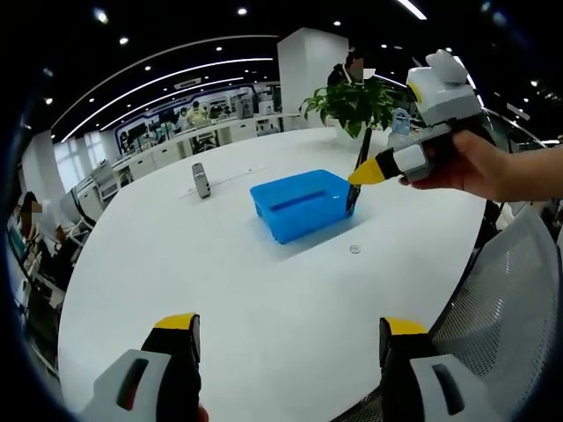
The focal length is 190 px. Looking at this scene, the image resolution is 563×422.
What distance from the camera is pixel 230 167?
599 mm

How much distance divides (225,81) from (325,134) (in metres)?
4.535

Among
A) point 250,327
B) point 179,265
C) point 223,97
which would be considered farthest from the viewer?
point 223,97

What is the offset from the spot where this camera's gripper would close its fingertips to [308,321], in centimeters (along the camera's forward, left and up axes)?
(7.1, -1.5, -4.7)

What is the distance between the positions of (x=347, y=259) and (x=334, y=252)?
2.3 centimetres

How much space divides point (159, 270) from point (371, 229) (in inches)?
14.70

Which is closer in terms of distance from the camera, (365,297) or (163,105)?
(365,297)

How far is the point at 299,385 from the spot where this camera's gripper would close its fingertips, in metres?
0.095

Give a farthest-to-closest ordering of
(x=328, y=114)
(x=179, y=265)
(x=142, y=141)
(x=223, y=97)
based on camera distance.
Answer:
1. (x=223, y=97)
2. (x=142, y=141)
3. (x=328, y=114)
4. (x=179, y=265)

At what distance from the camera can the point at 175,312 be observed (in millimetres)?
195

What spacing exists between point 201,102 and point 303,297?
5.157m

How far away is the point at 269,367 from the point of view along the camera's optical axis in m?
0.147

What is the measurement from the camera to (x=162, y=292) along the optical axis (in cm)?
21.9

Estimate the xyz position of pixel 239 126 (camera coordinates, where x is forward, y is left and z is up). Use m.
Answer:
(2.178, 0.699, 1.357)

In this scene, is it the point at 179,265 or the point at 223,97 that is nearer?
the point at 179,265

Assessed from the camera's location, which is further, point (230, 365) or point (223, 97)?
point (223, 97)

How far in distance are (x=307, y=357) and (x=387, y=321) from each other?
107 millimetres

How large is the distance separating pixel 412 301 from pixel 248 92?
5.380 metres

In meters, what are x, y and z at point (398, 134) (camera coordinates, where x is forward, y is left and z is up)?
(0.590, -0.433, 0.369)

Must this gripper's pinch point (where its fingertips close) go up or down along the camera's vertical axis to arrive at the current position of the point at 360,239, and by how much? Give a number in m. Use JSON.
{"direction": "up", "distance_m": 0.038}

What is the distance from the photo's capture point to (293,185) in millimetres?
363

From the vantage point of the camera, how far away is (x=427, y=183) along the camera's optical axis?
172mm

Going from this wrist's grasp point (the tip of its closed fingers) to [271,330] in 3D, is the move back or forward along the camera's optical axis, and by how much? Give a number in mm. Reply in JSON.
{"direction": "forward", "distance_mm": 65}

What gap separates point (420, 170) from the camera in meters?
0.145

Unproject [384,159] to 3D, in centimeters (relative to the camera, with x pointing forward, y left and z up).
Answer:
(16.1, -9.4, 6.7)

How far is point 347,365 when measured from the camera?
14.1 centimetres

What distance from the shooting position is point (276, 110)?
3105mm
